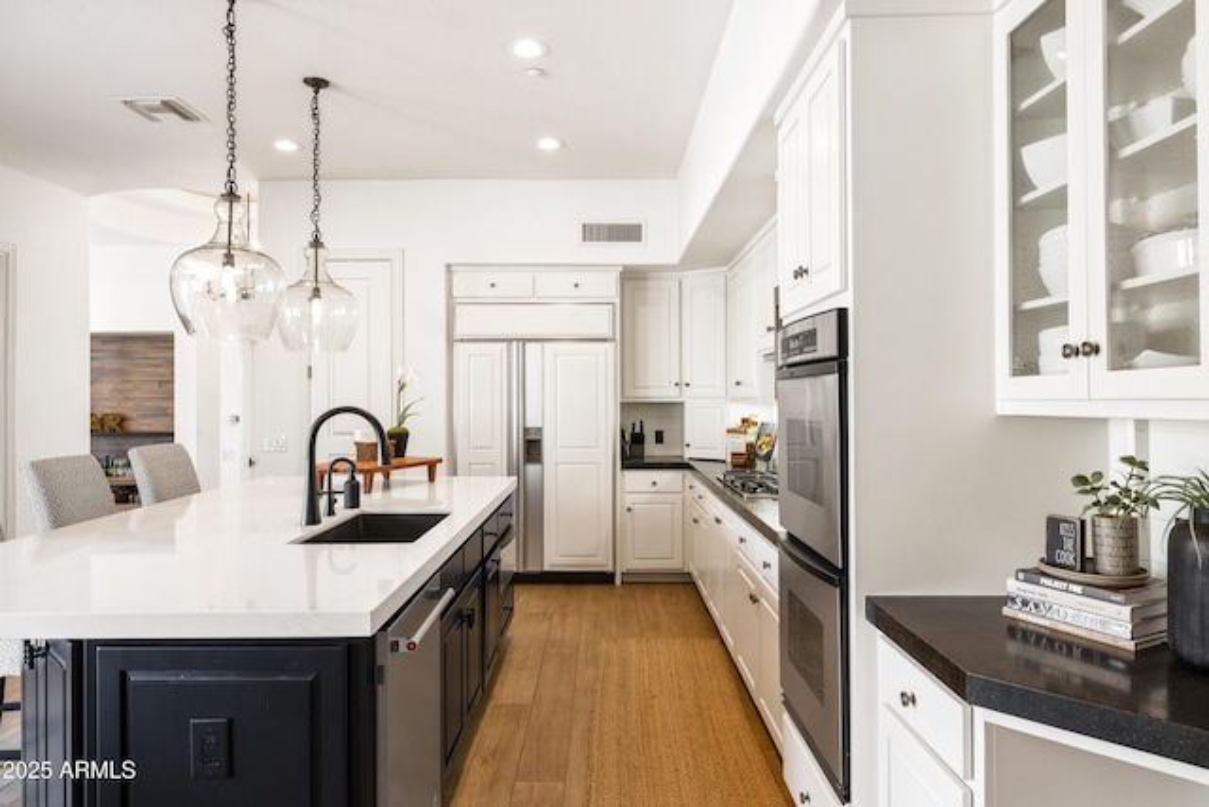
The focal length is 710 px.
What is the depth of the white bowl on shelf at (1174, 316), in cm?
120.2
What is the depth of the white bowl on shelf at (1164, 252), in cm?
120.1
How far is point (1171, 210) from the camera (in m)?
1.191
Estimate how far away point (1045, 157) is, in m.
1.540
